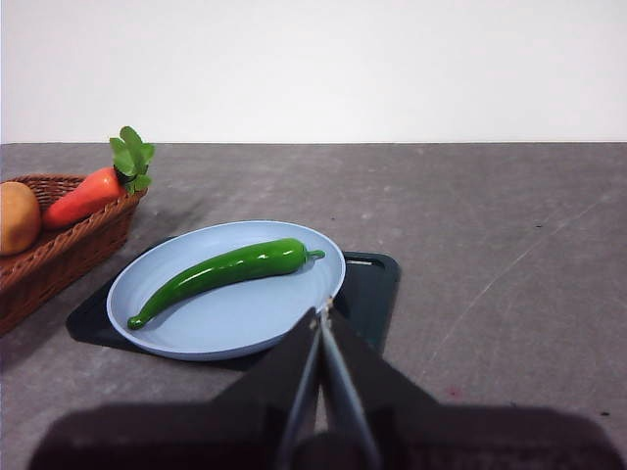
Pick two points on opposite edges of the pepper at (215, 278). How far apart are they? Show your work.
Physical size ~ 14.3 cm
Edge pixels: (145, 304), (304, 246)
Size in the image = sqrt((304 - 145)**2 + (304 - 246)**2) = 169 px
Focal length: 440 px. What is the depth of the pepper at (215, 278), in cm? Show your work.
Depth = focal length * physical size / size in the image = 440 * 14.3 / 169 = 37.2 cm
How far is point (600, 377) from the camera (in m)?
0.293
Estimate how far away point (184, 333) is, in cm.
35.1
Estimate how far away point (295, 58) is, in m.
0.715
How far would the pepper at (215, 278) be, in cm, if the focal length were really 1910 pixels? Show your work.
Depth = focal length * physical size / size in the image = 1910 * 14.3 / 169 = 161.6 cm
